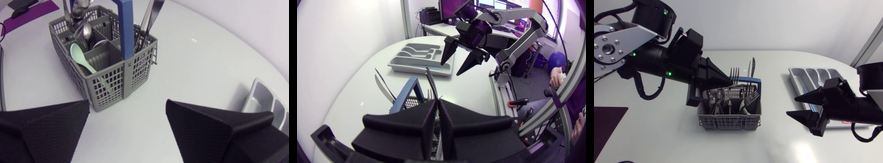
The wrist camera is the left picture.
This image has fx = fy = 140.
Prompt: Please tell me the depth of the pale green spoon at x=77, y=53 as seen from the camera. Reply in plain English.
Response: The pale green spoon at x=77, y=53 has a depth from the camera of 8.2 in.

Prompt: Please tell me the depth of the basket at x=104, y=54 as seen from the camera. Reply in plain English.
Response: The range from the camera to the basket at x=104, y=54 is 9.9 in.

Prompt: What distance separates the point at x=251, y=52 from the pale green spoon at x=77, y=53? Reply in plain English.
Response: A straight line from the point at x=251, y=52 to the pale green spoon at x=77, y=53 would be 25.6 in long.

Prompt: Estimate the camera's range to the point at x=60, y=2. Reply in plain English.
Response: The distance between the lens and the point at x=60, y=2 is 24.9 in.

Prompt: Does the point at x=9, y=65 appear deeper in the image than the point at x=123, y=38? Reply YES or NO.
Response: YES

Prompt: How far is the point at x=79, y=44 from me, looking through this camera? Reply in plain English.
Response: The camera sees the point at x=79, y=44 at a depth of 9.9 in.

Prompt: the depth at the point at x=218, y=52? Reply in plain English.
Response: The distance from the camera to the point at x=218, y=52 is 18.0 in.

